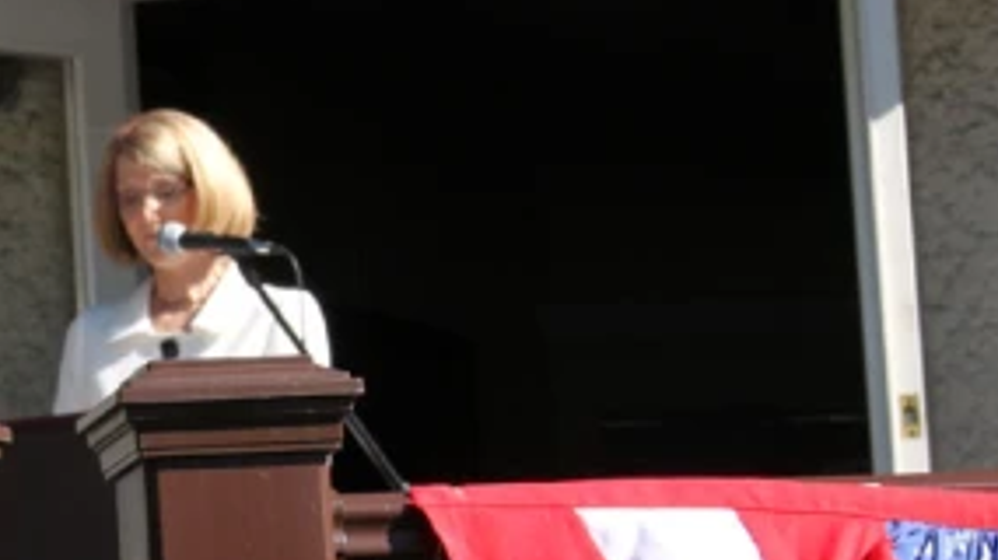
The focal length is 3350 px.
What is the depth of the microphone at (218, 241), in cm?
455.5
